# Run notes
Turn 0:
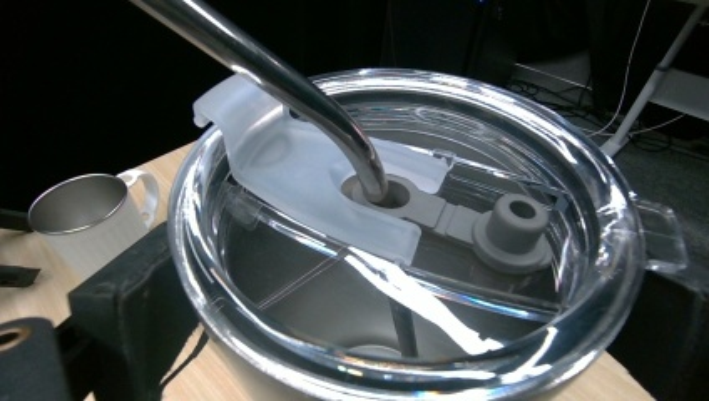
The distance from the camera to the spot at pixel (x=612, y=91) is 5.7 ft.
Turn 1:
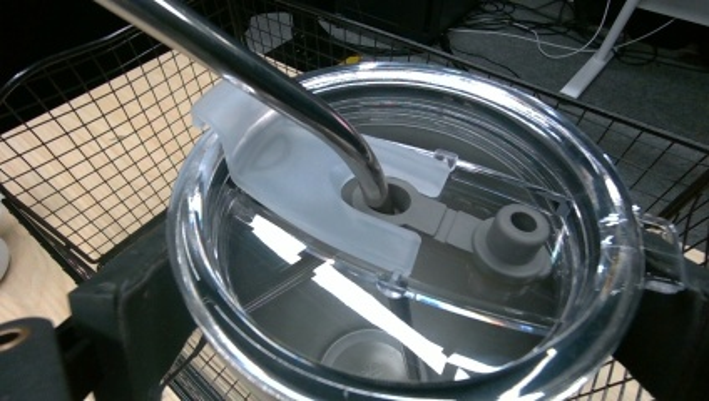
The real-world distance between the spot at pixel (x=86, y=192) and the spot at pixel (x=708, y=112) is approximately 6.5 ft.
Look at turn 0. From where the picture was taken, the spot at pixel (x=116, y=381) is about 0.2 ft away.
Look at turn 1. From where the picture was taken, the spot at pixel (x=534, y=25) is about 5.9 ft away.
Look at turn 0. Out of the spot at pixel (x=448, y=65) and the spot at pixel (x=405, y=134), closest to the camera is the spot at pixel (x=405, y=134).
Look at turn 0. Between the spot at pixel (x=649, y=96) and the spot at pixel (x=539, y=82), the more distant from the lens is the spot at pixel (x=539, y=82).
